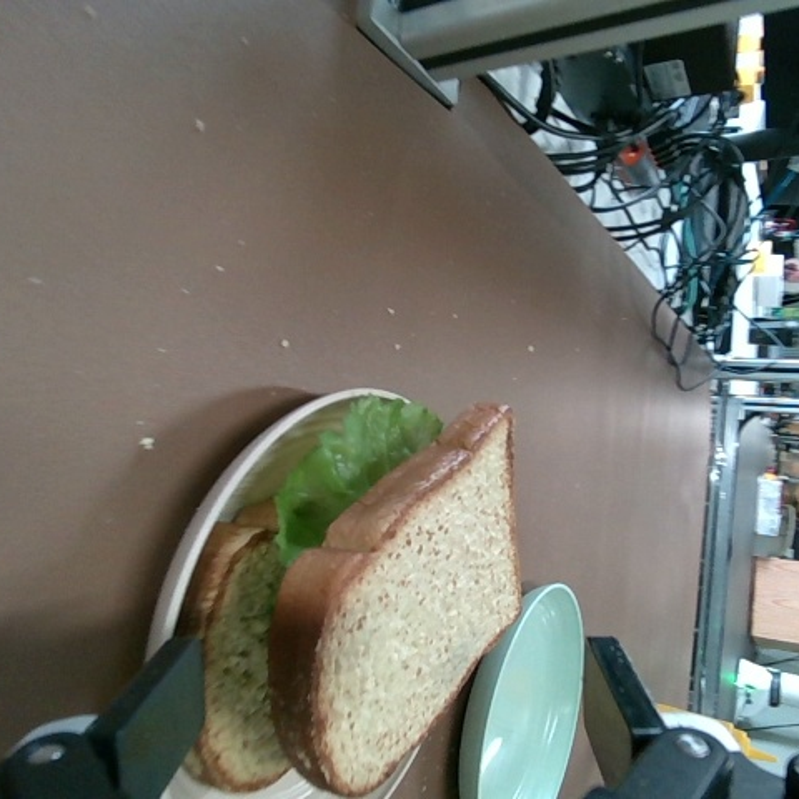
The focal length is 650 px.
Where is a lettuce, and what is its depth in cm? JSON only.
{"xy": [385, 431], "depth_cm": 27.6}
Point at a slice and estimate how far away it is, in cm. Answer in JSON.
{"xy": [392, 611], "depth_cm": 21.3}
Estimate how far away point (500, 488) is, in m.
0.271
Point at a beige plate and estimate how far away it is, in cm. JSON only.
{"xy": [267, 461], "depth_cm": 24.1}
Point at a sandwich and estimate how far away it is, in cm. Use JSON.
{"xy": [343, 608], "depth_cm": 19.1}
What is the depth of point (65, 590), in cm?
19.4
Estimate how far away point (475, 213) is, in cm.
40.7
